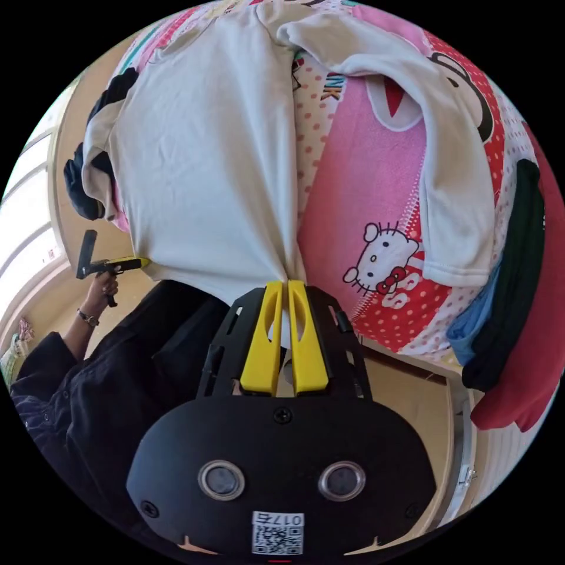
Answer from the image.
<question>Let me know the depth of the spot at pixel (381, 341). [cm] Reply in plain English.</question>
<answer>From where the picture was taken, the spot at pixel (381, 341) is about 25.4 cm away.</answer>
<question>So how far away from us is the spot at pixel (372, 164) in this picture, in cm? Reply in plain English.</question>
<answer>The spot at pixel (372, 164) lies at roughly 13.7 cm from the camera.</answer>
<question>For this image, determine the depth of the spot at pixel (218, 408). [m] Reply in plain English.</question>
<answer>The spot at pixel (218, 408) is at a depth of 0.045 m.</answer>
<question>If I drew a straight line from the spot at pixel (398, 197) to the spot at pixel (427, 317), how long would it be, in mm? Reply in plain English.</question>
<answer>Going straight from the spot at pixel (398, 197) to the spot at pixel (427, 317) covers 178 mm.</answer>
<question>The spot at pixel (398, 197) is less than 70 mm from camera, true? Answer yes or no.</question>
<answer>no</answer>
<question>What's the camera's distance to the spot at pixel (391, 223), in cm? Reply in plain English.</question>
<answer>The spot at pixel (391, 223) sits 15.7 cm from the camera.</answer>
